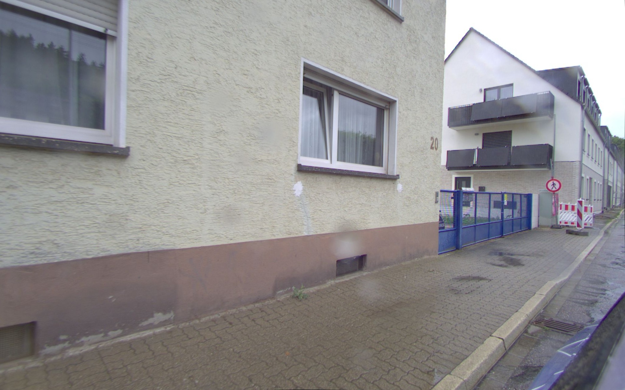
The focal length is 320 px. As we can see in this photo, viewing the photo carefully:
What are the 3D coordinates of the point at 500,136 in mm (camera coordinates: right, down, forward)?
(12662, -3479, 21257)

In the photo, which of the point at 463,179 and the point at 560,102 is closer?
the point at 560,102

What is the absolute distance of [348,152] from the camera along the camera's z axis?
5836 millimetres

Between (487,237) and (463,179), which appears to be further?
(463,179)

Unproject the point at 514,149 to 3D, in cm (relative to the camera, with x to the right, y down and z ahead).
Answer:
(1320, -258, 2073)

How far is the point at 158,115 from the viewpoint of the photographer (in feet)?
10.0

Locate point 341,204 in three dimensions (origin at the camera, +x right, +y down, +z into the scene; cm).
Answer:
(51, 20, 497)

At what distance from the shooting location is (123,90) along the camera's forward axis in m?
2.86

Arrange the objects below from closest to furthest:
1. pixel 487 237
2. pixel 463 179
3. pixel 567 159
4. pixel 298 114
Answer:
pixel 298 114
pixel 487 237
pixel 567 159
pixel 463 179

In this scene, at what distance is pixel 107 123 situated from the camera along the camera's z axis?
2.92 meters

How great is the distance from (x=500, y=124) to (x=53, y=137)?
2389 centimetres

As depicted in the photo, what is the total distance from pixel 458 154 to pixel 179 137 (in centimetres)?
2168

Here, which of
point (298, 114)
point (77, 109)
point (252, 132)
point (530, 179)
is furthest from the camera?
point (530, 179)

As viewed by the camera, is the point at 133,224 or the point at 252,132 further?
the point at 252,132

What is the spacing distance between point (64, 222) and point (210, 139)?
57.8 inches

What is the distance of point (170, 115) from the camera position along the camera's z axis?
3126mm

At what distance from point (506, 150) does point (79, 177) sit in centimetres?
2202

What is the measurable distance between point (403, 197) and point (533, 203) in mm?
11134

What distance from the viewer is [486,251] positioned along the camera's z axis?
8.21 metres

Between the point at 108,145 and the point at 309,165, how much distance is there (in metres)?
2.51

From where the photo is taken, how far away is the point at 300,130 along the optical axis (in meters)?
4.36

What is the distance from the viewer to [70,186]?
8.52ft

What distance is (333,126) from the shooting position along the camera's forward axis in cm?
506
